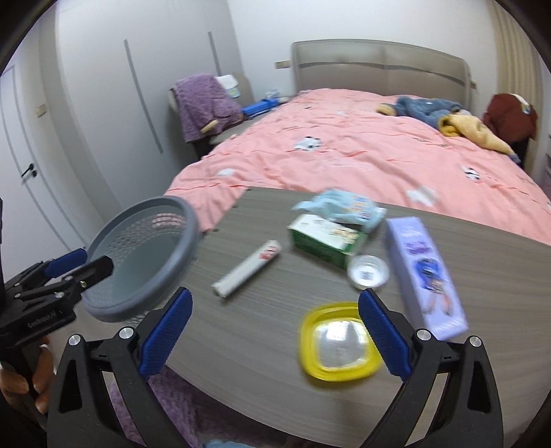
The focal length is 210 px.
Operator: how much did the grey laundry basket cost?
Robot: i can't tell the price of the basket from a photo.
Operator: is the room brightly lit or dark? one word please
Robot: bright
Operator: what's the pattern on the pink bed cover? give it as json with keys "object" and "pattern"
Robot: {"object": "pink bed cover", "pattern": "white floral"}
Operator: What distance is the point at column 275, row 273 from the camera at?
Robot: 24.0cm.
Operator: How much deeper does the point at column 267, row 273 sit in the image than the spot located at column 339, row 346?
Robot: 7.5cm.
